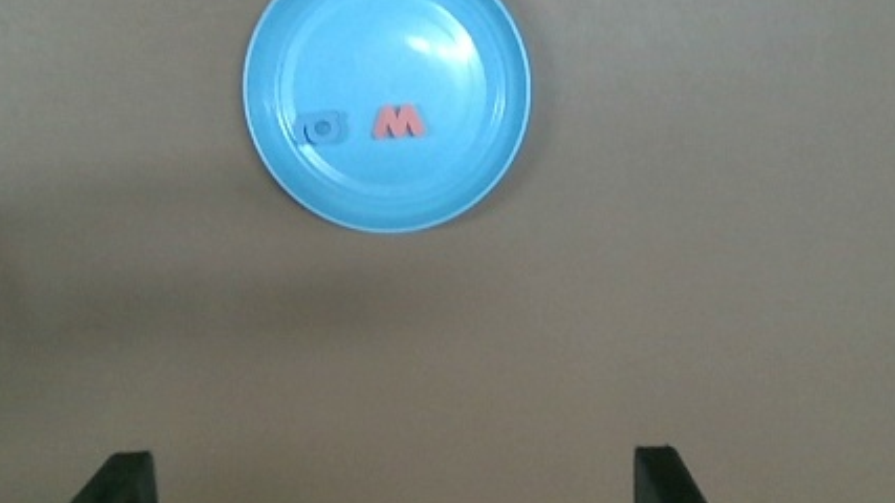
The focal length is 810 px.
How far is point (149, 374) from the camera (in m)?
0.612
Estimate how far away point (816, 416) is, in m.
0.602
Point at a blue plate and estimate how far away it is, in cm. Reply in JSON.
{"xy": [388, 68], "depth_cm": 57.6}
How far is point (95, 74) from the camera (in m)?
0.587
